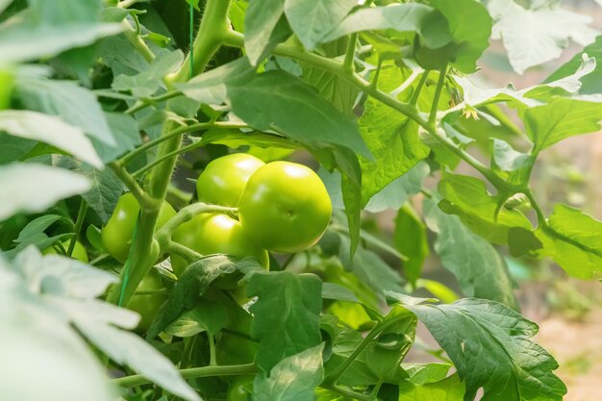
Depth-wise, which is further back, the spot at pixel (464,29) or the green leaf located at (388,139)? the green leaf located at (388,139)
Depth-wise, which is further back, the cluster of green tomatoes or the spot at pixel (412,11)? the cluster of green tomatoes
Depth-wise, which is further back, the green tomato located at (216,239) or the spot at pixel (278,9)? the green tomato located at (216,239)
What distance is the tomato branch located at (193,373) from the camera at? 91.3 centimeters
Say the depth of the spot at pixel (450,53). 84.4 centimeters
Measure the tomato branch located at (193,373) to the green leaf located at (388,139), straight line. 22.4 centimeters
